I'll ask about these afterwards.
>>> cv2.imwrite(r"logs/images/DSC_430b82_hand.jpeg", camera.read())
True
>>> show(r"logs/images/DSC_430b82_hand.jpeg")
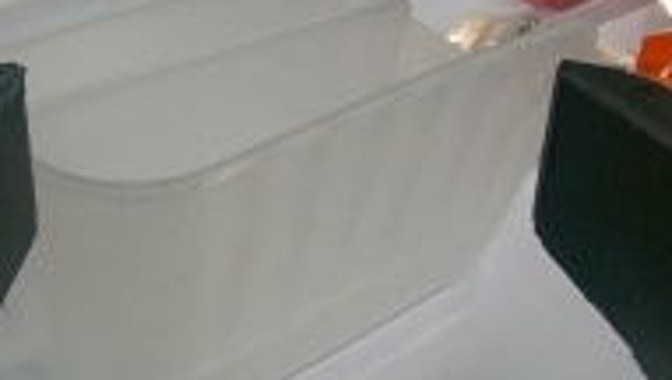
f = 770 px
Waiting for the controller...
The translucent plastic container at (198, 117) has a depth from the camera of 21.1 cm.
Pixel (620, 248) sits 9.4 cm from the camera.
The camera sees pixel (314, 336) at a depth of 18.4 cm.
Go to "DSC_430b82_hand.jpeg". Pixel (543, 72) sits 16.6 cm from the camera.
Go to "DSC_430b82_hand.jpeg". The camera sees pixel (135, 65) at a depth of 20.1 cm.
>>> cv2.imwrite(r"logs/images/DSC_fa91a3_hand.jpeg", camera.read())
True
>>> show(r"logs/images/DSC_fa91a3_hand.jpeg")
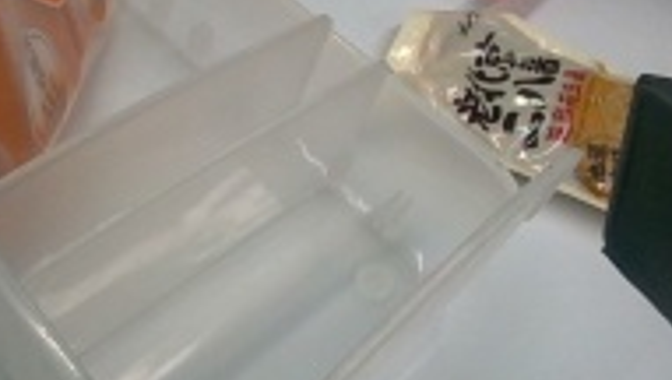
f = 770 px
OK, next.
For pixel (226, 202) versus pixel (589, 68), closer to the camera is pixel (226, 202).
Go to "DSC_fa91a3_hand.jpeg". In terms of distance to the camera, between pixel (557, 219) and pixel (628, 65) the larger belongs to pixel (628, 65).
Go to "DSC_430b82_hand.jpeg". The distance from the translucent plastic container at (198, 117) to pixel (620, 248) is 14.0 cm.
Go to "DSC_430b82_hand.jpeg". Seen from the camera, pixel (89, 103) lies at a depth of 18.9 cm.
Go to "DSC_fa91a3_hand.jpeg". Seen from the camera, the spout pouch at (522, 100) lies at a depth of 31.5 cm.
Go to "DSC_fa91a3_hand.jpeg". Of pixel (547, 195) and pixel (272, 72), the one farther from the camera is pixel (272, 72).
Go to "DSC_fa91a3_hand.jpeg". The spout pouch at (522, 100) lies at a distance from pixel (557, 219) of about 5.1 cm.
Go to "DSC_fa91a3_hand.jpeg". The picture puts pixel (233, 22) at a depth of 27.4 cm.
